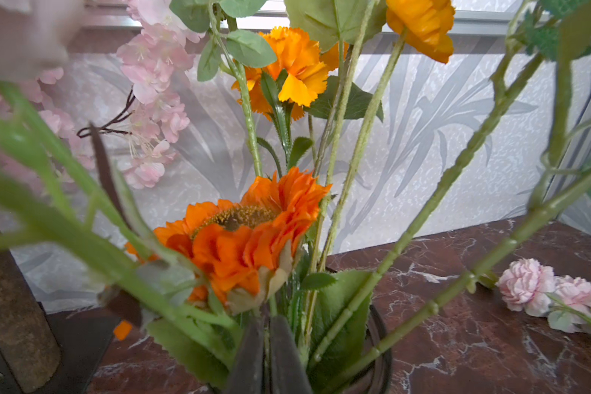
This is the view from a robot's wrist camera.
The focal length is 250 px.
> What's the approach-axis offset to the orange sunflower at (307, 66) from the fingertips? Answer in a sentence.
To be level with the orange sunflower at (307, 66), the gripper must still advance 13.1cm.
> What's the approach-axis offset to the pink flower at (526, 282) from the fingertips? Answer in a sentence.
To be level with the pink flower at (526, 282), the gripper must still advance 19.5cm.
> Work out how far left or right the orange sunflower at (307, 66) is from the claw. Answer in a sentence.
Taken left-right from the claw, the orange sunflower at (307, 66) is located 2.8cm to the right.
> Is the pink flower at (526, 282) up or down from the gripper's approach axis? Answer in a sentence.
For pointing at the pink flower at (526, 282), the required vertical shift in the end effector's frame is down.
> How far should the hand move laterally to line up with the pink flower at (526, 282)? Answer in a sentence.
The side-to-side move that centers the gripper on the pink flower at (526, 282) is 36.1cm to the right.
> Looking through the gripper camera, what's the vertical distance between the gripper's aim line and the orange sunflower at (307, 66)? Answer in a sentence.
In the gripper's frame, the orange sunflower at (307, 66) sits relative to its pointing line, up or down, at 7.8cm up.
